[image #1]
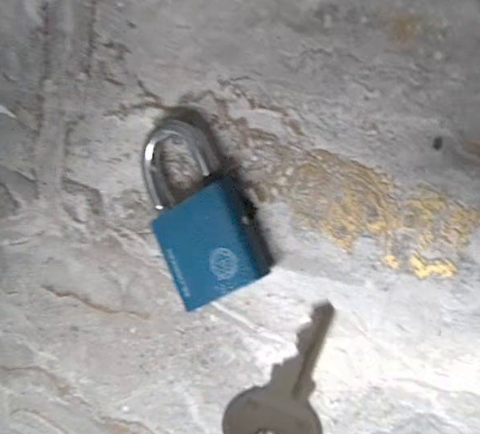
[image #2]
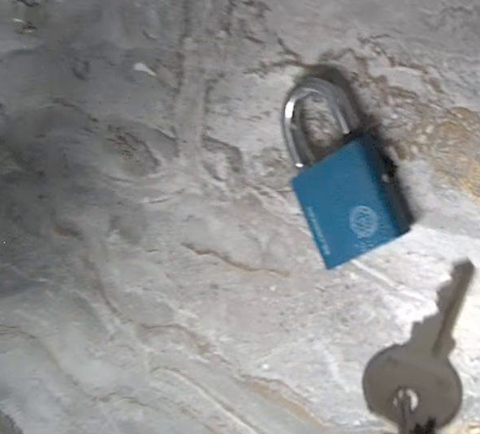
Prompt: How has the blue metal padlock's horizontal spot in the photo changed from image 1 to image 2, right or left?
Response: right

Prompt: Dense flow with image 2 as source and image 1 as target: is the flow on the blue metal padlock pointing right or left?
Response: left

